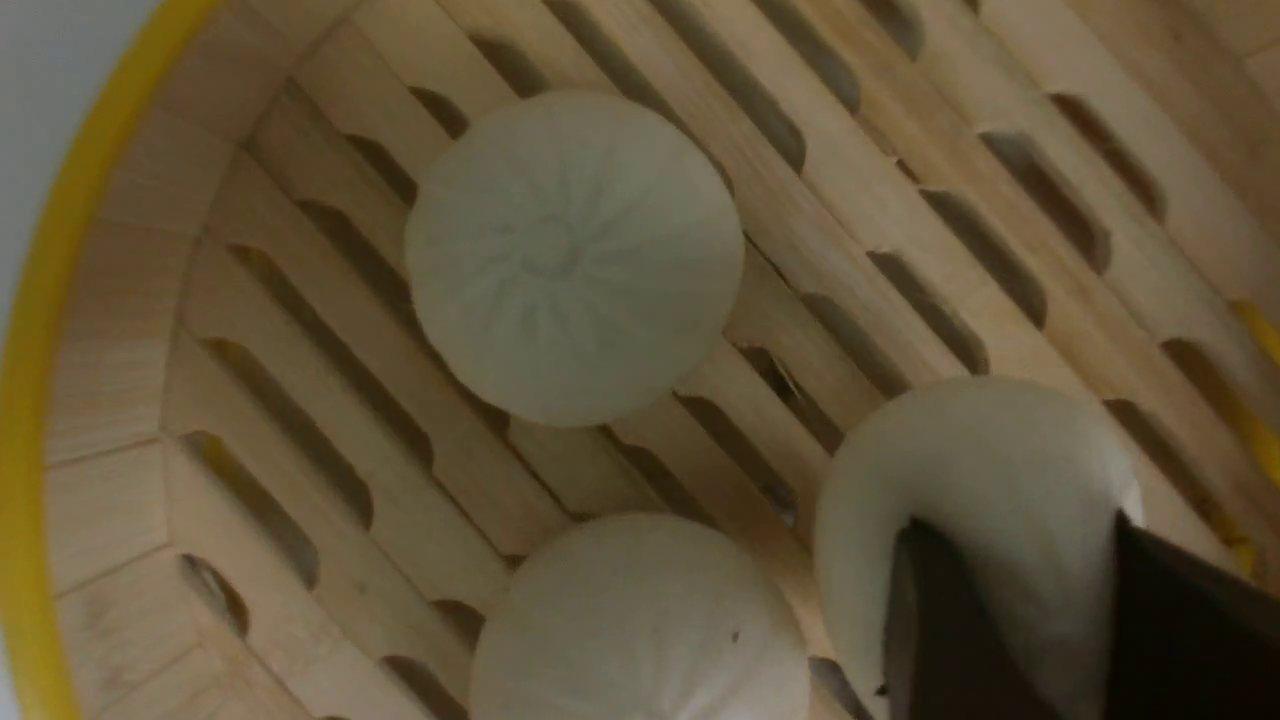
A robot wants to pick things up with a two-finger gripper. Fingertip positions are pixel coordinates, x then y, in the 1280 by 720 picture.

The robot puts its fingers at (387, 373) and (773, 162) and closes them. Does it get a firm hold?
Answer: Yes

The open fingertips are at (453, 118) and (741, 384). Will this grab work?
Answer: Yes

